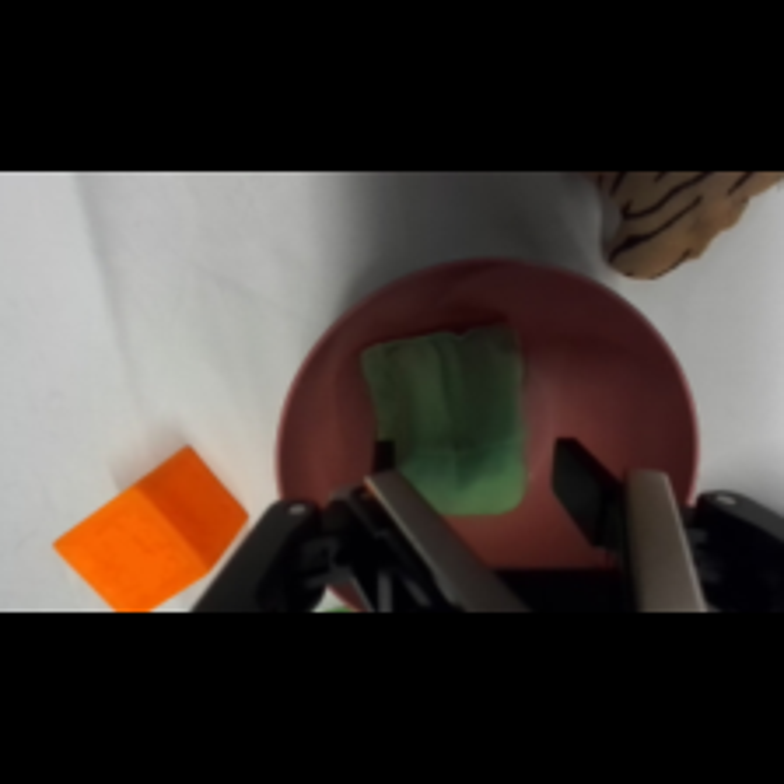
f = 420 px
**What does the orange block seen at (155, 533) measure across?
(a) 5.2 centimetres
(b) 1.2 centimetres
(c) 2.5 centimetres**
a

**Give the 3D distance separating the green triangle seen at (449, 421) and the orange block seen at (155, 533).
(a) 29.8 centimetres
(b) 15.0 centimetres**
b

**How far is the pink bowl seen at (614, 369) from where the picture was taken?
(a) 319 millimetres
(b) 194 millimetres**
b

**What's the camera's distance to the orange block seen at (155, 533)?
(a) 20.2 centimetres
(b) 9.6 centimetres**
a

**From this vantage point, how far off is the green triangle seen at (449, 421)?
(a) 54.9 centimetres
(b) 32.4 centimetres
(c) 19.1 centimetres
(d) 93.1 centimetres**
c

